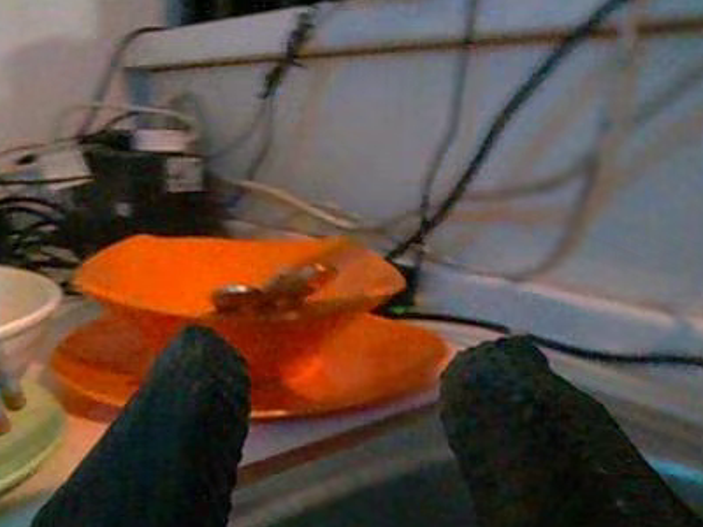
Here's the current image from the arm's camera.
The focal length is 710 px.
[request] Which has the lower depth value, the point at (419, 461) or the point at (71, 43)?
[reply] The nearer one is the point at (419, 461).
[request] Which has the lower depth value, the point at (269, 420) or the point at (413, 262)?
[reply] The nearer one is the point at (269, 420).
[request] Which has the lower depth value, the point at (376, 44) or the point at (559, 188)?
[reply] The nearer one is the point at (559, 188).
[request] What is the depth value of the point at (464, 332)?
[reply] I'd say 47.3 cm.
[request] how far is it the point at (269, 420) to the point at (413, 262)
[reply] Approximately 22.0 cm.
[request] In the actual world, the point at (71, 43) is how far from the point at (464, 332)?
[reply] It comes to 60.2 cm.
